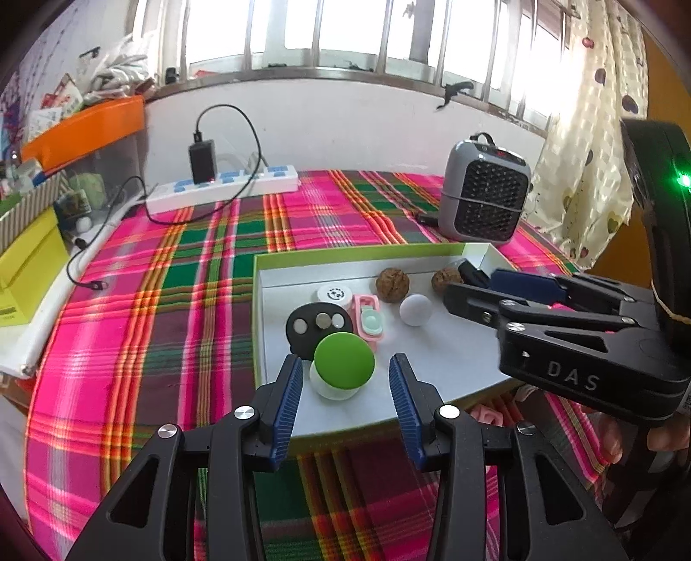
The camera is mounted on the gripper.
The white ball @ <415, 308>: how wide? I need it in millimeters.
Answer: Approx. 26 millimeters
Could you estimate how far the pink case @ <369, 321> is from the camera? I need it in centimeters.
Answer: Approx. 17.8 centimeters
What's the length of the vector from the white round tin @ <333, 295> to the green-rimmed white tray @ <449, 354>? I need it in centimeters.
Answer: Approx. 10.0 centimeters
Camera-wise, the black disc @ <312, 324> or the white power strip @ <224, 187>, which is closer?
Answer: The black disc
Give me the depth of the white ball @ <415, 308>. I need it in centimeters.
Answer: Approx. 19.5 centimeters
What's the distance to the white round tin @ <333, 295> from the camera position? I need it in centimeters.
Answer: Approx. 19.7 centimeters
